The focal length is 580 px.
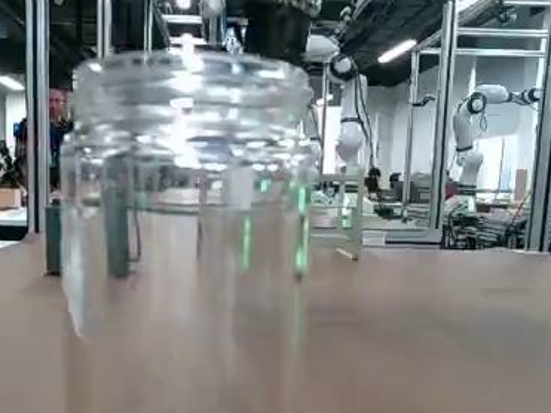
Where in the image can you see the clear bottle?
[186,337]

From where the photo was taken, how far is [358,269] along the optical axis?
0.978 meters

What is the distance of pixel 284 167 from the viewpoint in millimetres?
114

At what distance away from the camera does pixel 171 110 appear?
0.110m

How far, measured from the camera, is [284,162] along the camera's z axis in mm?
114

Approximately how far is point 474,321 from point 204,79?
0.580m

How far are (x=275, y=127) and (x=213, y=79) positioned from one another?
1.5cm

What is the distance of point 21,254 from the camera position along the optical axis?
1.000 metres

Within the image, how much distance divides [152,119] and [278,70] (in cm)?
2.6

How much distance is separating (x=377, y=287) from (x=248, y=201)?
0.729 m

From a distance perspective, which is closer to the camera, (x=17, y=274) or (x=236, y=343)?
(x=236, y=343)

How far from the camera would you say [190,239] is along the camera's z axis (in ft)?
0.362

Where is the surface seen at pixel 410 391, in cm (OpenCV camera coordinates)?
(9.2, 12.7, 39.4)

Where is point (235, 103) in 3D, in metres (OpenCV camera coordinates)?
(-0.008, -0.019, 0.110)

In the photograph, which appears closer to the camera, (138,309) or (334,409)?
(138,309)

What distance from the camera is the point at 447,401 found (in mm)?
378

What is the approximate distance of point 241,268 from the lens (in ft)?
0.370

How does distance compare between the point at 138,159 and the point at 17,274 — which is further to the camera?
the point at 17,274
